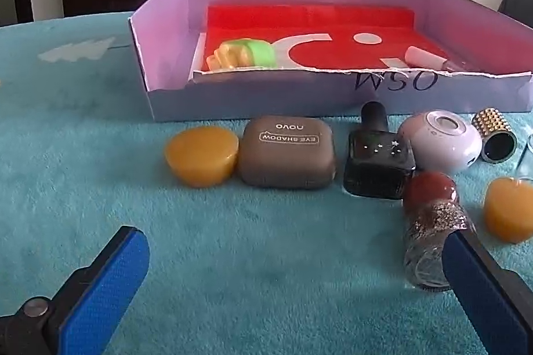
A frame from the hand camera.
Q1. How about the brown earbud case, does it exceed 30 millimetres across?
A1. Yes.

Q2. Tell me how far it is between the orange disc at (201, 155) and the dark nail polish bottle at (381, 163). In millimetres, please.
A2. Around 85 millimetres.

